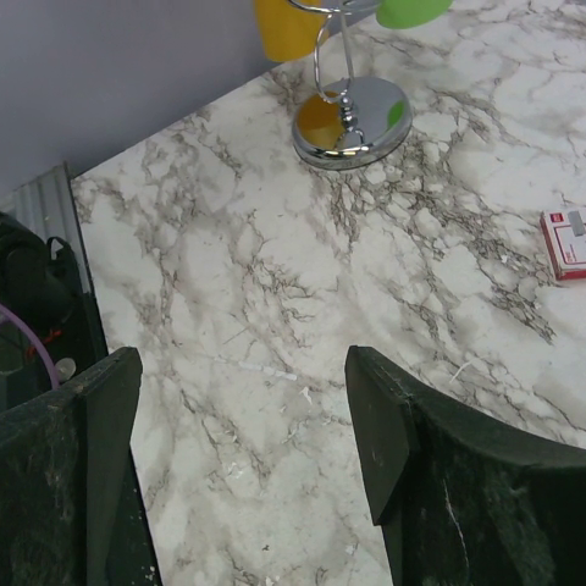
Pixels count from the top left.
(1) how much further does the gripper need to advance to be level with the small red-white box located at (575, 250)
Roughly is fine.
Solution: 21 cm
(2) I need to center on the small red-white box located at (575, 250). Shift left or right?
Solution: right
